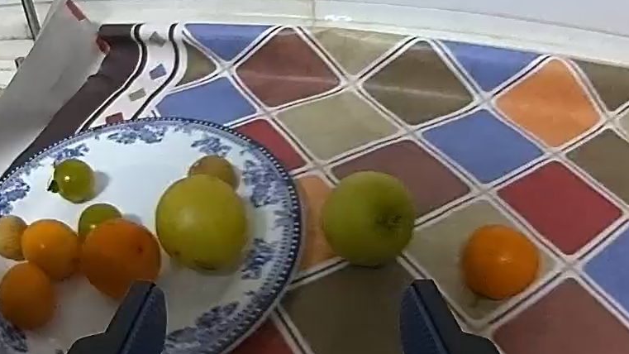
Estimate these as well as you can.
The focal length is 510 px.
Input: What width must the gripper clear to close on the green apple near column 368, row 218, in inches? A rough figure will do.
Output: approx. 2 inches
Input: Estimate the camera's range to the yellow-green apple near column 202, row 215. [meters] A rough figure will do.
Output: approx. 0.25 meters
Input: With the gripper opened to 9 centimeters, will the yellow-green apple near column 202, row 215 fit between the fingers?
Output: yep
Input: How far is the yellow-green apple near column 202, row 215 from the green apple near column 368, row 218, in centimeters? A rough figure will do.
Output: approx. 8 centimeters
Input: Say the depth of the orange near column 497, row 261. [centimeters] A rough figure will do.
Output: approx. 23 centimeters
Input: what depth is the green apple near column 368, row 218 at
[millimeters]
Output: approx. 247 millimeters
